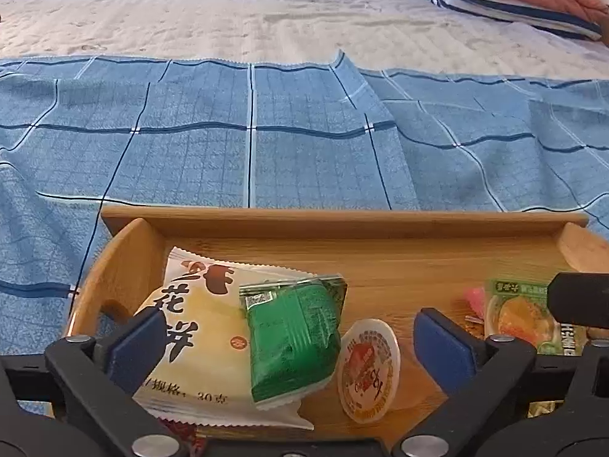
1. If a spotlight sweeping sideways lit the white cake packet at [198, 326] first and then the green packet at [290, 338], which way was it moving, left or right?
right
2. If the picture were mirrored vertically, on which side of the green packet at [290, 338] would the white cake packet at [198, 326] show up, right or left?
left
